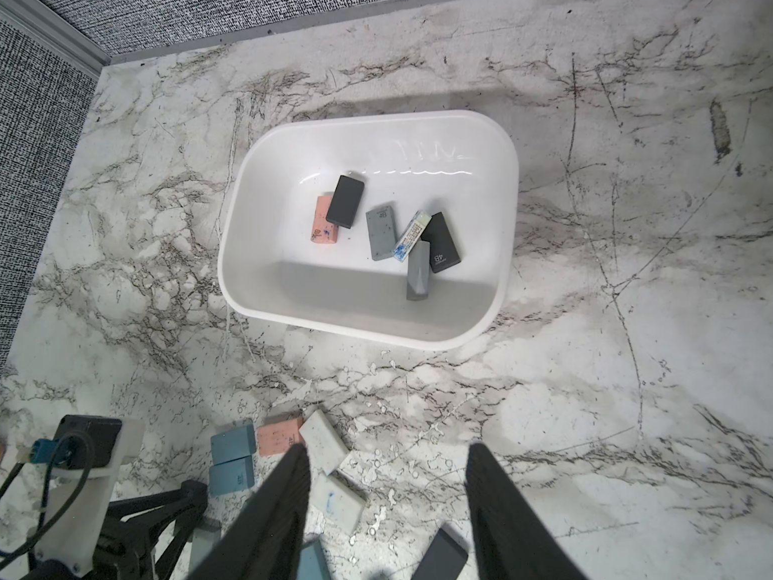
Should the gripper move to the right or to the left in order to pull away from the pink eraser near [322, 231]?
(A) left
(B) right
(B) right

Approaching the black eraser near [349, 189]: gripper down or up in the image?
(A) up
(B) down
(A) up

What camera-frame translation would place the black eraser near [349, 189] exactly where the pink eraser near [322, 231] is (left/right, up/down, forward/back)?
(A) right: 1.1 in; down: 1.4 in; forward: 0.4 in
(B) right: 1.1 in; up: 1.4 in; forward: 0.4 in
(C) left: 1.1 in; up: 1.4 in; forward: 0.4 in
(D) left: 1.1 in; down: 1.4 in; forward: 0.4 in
(D) left: 1.1 in; down: 1.4 in; forward: 0.4 in

